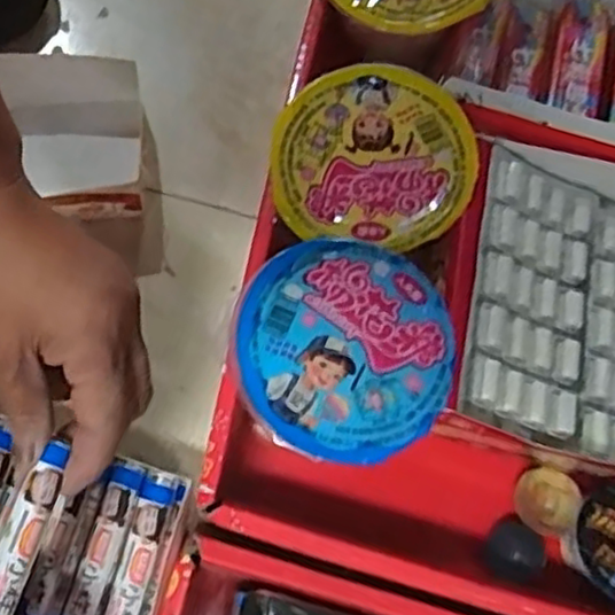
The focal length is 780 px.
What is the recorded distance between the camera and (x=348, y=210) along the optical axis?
1.186 feet

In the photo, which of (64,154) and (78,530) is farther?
(64,154)

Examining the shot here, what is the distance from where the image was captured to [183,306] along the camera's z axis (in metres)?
0.456

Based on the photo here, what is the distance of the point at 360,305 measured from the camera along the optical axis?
349mm

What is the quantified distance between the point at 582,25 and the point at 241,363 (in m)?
0.259

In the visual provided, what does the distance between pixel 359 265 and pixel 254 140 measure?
17.3 centimetres

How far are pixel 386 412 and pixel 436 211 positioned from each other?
93mm

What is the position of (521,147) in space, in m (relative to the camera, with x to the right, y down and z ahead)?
(0.100, -0.077, 0.378)

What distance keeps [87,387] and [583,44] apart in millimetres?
308

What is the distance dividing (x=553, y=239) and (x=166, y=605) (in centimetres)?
23.4

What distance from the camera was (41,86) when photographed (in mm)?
452

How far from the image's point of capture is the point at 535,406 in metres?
0.365

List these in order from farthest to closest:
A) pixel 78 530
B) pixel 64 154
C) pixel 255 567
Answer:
pixel 64 154, pixel 78 530, pixel 255 567

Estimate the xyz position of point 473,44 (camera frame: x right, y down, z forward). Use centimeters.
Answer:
(9.0, -14.5, 42.6)

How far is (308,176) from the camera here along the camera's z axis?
366 millimetres

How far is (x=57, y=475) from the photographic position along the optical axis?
32.7 cm

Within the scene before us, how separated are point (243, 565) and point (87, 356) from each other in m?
0.103

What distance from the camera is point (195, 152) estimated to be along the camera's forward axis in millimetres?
484

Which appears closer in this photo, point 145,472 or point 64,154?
point 145,472

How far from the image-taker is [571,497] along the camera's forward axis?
1.313 feet

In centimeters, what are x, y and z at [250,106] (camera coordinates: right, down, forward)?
(-3.7, -13.2, 49.8)

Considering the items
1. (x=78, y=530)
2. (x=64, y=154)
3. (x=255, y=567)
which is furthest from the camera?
(x=64, y=154)
